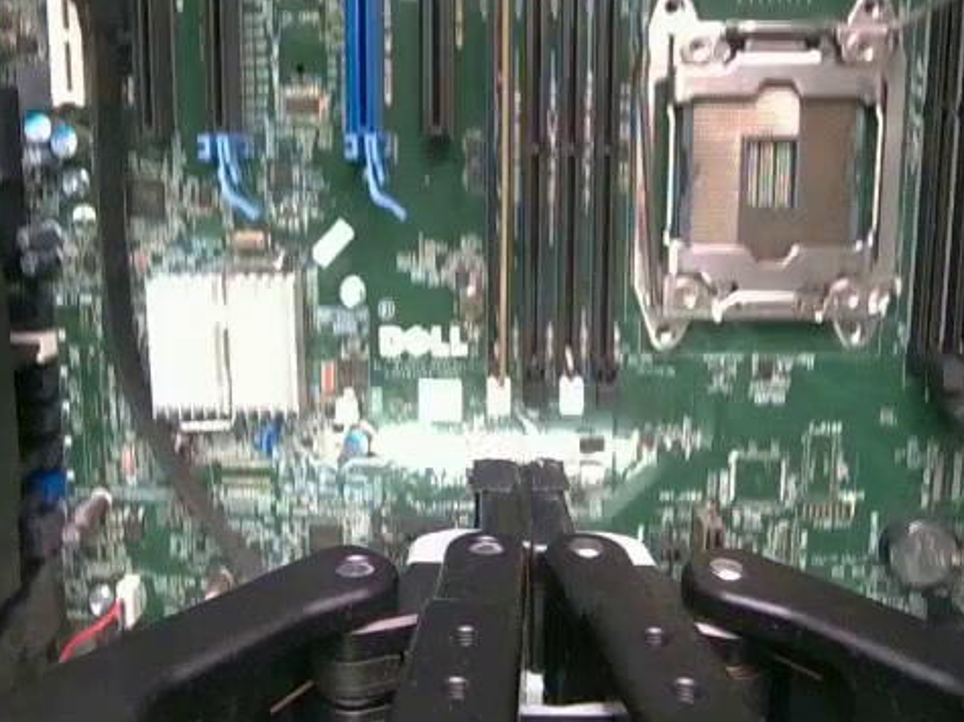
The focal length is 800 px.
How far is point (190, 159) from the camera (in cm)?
23.9
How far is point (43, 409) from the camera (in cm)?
24.5
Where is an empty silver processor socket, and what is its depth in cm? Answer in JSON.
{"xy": [771, 169], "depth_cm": 23.2}
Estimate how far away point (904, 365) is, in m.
0.240
